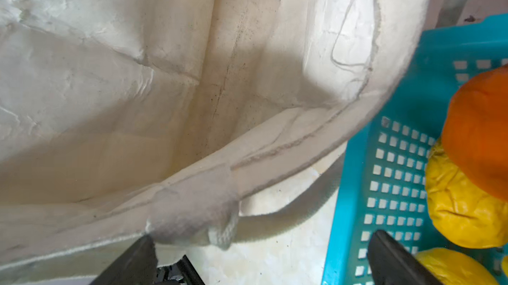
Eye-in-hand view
> Which side of the gripper, right or left, faces away from the small yellow fruit at (478, 221) in the camera image?
a) left b) right
a
> Swiping the small yellow fruit at (478, 221) toward the gripper: left or right, from the camera's view?
a) left b) right
a
